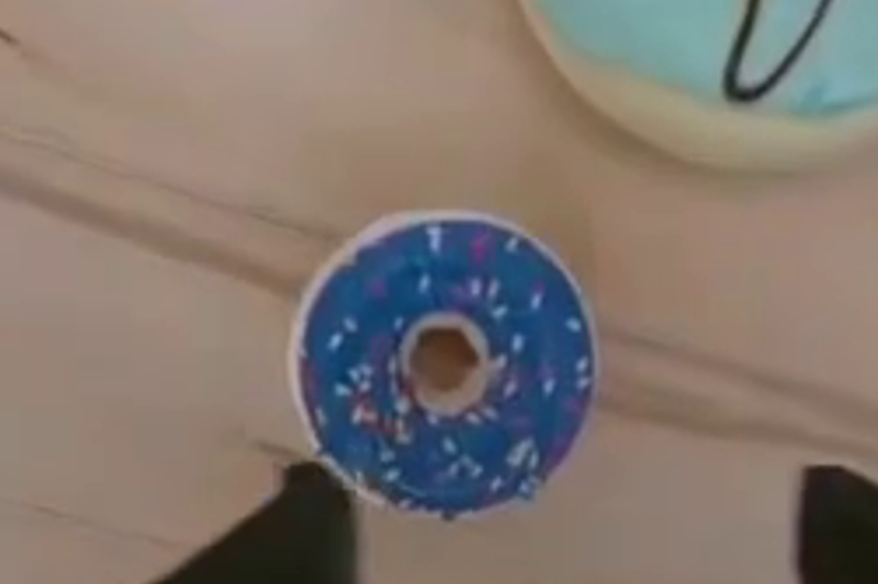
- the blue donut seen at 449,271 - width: 45 millimeters
